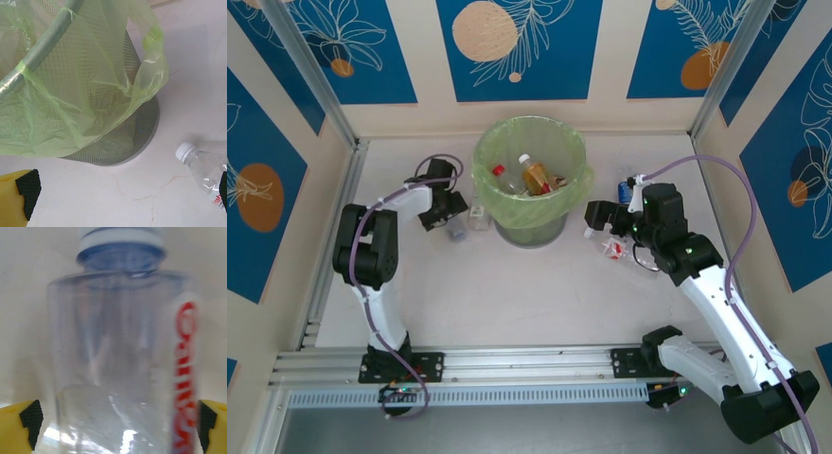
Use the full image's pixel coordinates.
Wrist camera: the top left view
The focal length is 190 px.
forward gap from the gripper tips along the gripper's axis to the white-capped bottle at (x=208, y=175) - 11 cm
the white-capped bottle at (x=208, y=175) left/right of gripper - Right
